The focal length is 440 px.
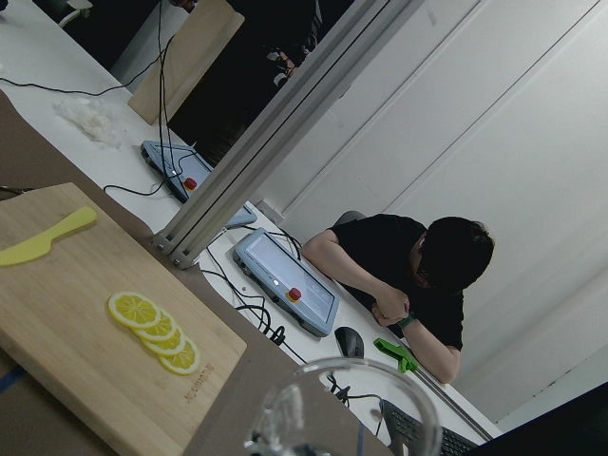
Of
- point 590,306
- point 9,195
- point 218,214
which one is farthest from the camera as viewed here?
point 590,306

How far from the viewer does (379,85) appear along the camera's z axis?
237.4cm

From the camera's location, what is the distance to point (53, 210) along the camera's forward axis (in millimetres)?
528

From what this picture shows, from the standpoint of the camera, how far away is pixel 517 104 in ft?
7.487

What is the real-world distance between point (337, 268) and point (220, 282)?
456 mm

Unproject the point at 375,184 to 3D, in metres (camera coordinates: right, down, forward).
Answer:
(0.403, -0.239, 2.509)

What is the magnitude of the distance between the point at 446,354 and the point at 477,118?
1467 millimetres

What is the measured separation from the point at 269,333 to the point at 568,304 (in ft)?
6.394

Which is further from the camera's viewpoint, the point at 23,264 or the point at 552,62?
the point at 552,62

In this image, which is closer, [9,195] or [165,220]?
[9,195]

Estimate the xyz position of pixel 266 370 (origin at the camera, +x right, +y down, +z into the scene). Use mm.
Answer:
(-55, 204, 620)

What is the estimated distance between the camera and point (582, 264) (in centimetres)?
226.7

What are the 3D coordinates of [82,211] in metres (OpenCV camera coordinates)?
(-0.281, -0.019, 0.554)

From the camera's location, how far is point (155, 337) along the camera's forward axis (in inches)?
18.91

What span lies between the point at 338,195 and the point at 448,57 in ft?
3.051

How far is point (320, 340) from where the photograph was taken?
1.025 meters

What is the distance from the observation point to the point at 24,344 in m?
0.381

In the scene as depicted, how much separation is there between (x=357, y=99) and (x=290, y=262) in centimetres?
152.3

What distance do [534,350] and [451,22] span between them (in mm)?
1699

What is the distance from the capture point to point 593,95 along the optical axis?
2.216m

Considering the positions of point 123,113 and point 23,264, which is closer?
point 23,264

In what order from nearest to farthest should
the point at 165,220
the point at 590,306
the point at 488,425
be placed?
the point at 165,220 < the point at 488,425 < the point at 590,306

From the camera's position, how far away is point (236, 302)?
0.888 m
